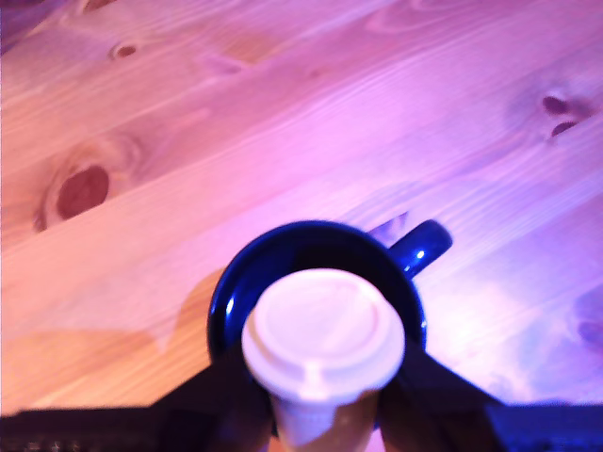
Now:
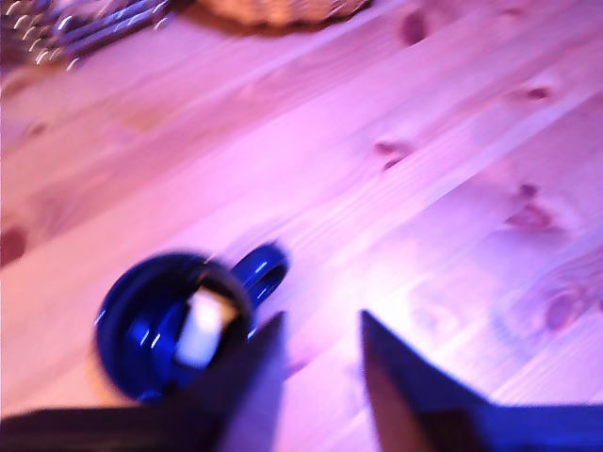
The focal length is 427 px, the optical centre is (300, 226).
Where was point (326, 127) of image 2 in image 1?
[478, 73]
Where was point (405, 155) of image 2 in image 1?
[582, 118]
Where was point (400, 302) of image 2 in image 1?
[569, 310]
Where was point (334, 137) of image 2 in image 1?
[489, 87]
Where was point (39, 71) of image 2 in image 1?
out of view
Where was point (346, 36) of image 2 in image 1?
out of view
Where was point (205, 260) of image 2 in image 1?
[358, 232]
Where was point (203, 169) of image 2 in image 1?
[320, 114]
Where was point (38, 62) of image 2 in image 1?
out of view
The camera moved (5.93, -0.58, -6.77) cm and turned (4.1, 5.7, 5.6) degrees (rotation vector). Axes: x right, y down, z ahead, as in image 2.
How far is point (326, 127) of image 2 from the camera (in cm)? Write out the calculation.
Same point in image 1: (478, 73)
Lens distortion: small
Without the rotation = (478, 73) rotated by (-4.1, -5.7, -5.6) degrees = (413, 98)
Shift in x = 413 - 326 = 87 px
Pixels from centre = 413 - 300 = 113 px
Depth = (focal length * move right - pixels from centre * move ahead) / shift = (427 * 5.93 - 113 * (-6.77)) / 87 = (2532.11 - (-765.01)) / 87 = 3297.12 / 87 = 37.9 cm
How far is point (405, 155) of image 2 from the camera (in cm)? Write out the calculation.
Same point in image 1: (582, 118)
Lens distortion: small
Without the rotation = (582, 118) rotated by (-4.1, -5.7, -5.6) degrees = (511, 132)
Shift in x = 511 - 405 = 106 px
Pixels from centre = 511 - 300 = 211 px
Depth = (focal length * move right - pixels from centre * move ahead) / shift = (427 * 5.93 - 211 * (-6.77)) / 106 = (2532.11 - (-1428.47)) / 106 = 3960.58 / 106 = 37.4 cm
